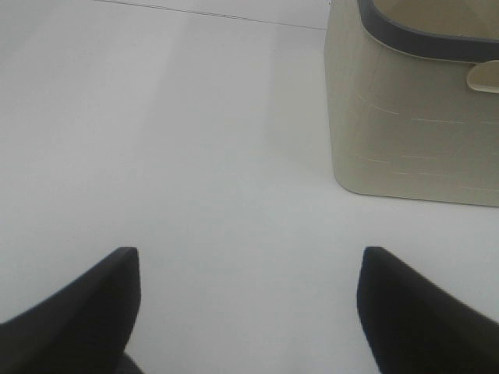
Input: Is the separation between the beige basket near (414,116) and the tool tip below 16 centimeters?
Output: no
